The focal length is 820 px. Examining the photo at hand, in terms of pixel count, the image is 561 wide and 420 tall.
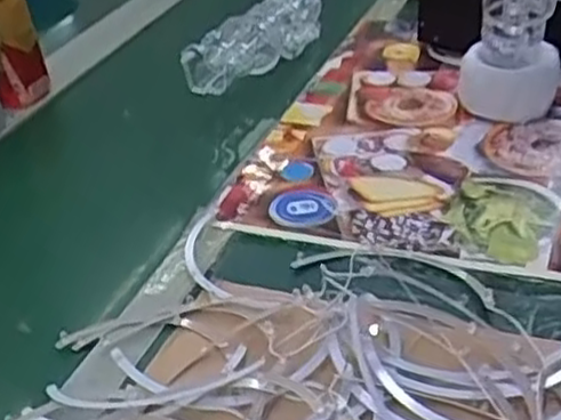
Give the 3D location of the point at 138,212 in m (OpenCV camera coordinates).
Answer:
(-0.191, 0.004, 1.098)

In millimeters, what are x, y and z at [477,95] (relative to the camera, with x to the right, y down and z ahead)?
(206, -120, 876)

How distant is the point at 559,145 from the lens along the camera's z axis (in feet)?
2.647

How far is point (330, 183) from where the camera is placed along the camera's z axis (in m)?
0.775

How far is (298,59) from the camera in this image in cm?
105.7

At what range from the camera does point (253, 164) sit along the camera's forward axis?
2.669ft

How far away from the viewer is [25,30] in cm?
95.0

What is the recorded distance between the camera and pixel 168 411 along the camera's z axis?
0.523 meters

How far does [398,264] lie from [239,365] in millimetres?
173

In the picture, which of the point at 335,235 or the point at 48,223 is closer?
the point at 335,235

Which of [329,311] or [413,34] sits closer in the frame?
[329,311]

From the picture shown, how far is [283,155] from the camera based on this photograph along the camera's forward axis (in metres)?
0.844

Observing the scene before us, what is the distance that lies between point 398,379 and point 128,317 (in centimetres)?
22.0

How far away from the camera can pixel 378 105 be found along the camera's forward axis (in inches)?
35.76

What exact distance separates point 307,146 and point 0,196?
452 mm

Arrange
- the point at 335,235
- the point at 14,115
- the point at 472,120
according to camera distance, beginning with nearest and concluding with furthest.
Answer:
the point at 335,235
the point at 472,120
the point at 14,115

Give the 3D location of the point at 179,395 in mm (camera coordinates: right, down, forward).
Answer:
(-66, 121, 529)

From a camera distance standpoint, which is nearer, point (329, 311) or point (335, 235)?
point (329, 311)

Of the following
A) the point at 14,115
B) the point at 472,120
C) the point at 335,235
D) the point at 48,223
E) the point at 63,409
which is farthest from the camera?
the point at 48,223

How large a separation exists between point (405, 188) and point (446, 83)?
242mm

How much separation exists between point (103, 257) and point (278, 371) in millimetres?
630

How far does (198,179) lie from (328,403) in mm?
575

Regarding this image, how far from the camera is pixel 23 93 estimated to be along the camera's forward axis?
0.995m
